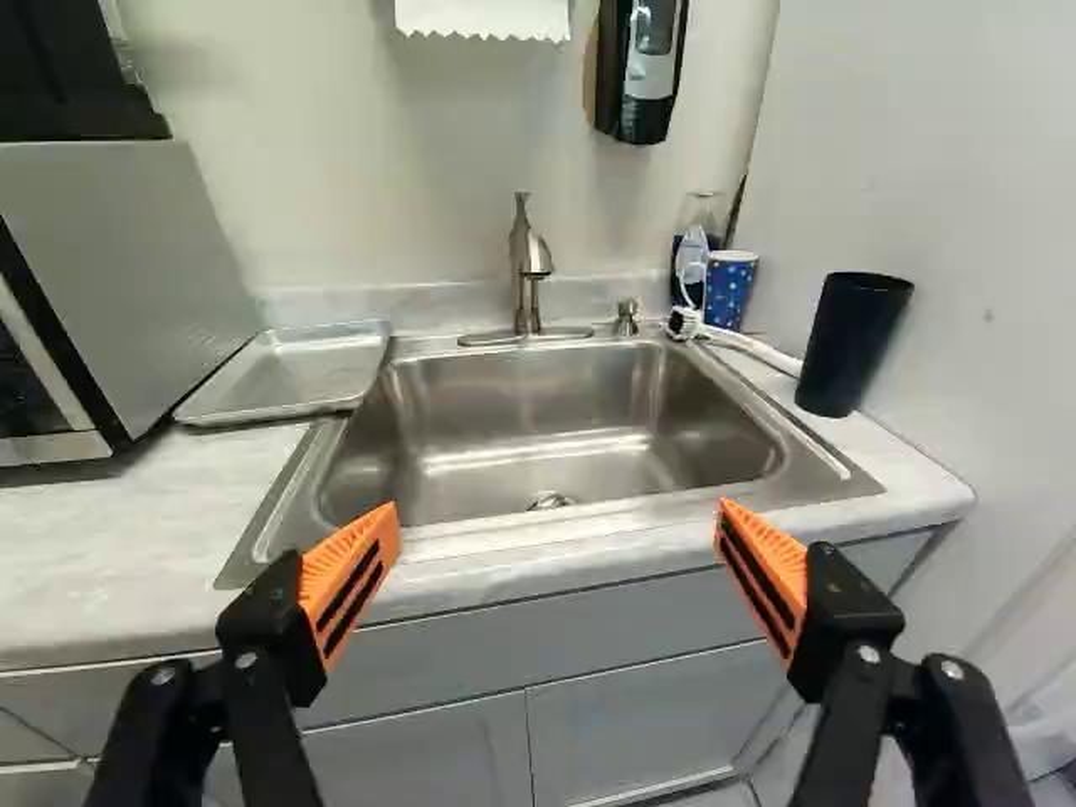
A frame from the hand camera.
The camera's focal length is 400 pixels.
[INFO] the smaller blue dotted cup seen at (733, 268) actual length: 131 millimetres
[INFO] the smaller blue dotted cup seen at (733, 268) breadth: 78 millimetres
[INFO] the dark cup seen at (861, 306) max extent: 179 millimetres
